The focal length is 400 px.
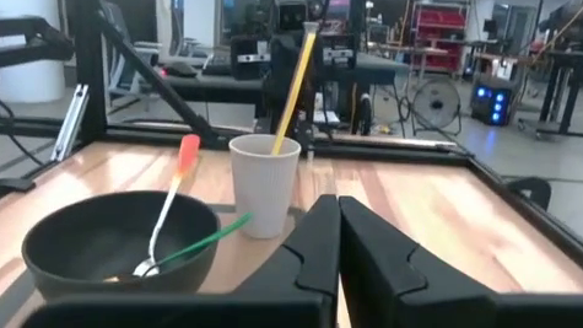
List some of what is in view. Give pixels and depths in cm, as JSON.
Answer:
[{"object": "red handle", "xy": [185, 154], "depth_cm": 41.6}, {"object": "cup", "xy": [265, 183], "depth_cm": 43.7}, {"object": "bowl", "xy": [122, 242], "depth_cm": 38.0}]

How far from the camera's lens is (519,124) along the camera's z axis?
442.0cm

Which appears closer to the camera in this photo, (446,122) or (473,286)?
(473,286)

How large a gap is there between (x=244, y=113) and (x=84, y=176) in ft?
1.855

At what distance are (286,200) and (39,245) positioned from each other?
0.802 feet

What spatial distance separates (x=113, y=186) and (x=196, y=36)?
4712 mm

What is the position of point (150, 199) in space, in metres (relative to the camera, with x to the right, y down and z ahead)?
(-0.138, 0.035, 0.396)

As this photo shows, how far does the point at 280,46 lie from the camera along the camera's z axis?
0.553 m

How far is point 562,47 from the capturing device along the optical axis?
3727mm

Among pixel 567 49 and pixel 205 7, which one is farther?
pixel 205 7

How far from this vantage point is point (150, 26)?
3743 mm

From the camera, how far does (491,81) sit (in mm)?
4479

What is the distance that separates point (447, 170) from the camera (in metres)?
0.736

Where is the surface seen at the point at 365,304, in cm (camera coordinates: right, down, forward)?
(1.4, 2.7, 7.8)

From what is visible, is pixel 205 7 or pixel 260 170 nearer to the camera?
pixel 260 170

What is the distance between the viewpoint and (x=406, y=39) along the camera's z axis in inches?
195.06

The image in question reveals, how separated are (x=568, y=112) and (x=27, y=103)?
5513 millimetres

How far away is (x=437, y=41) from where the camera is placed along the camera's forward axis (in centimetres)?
488.1
